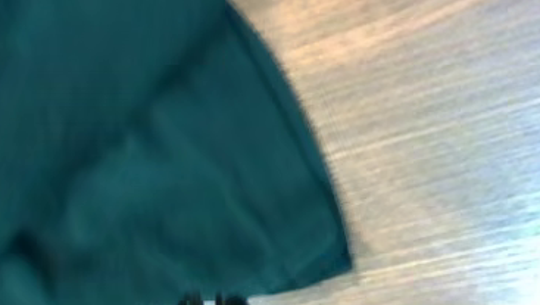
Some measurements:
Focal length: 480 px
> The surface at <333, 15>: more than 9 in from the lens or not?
No.
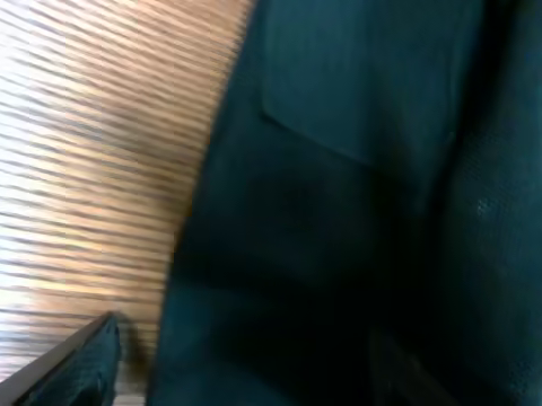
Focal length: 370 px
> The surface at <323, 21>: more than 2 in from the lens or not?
Yes.
